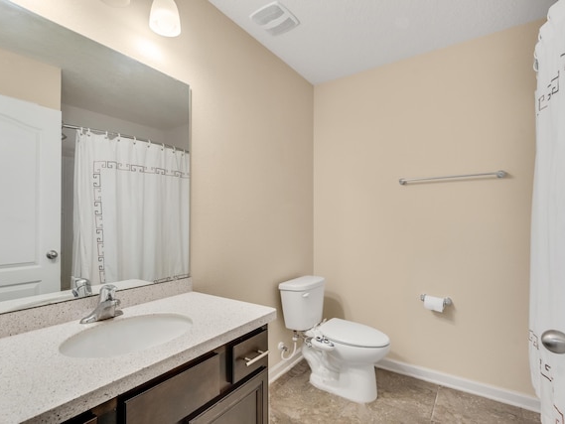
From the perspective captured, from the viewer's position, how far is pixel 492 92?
2057 mm

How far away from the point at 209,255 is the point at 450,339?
1.69 meters

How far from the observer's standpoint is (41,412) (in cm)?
64

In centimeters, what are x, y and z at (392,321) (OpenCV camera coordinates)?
(80, 80, 238)

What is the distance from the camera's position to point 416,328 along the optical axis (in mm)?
2295

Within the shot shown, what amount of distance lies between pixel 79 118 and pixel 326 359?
6.31 feet

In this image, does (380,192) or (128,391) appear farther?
(380,192)

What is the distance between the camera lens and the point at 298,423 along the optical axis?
178cm

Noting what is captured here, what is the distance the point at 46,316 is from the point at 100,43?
107cm

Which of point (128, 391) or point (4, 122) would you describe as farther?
point (4, 122)

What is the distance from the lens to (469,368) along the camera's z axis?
6.97ft

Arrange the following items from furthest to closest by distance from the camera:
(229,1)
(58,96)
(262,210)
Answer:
(262,210) → (229,1) → (58,96)

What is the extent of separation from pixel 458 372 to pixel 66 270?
92.6 inches

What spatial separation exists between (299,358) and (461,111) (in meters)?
2.10

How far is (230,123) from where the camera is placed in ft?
6.19

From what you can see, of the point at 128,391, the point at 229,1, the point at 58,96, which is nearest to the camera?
the point at 128,391

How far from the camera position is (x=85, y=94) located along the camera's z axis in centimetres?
125

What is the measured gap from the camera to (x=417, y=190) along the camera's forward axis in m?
2.30

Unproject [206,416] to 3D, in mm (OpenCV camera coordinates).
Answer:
(-236, 627, 978)

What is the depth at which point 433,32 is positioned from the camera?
6.70 feet

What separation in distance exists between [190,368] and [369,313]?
5.99 ft

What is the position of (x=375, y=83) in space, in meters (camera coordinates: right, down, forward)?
(0.70, -0.97, 2.46)

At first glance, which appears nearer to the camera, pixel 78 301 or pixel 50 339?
pixel 50 339
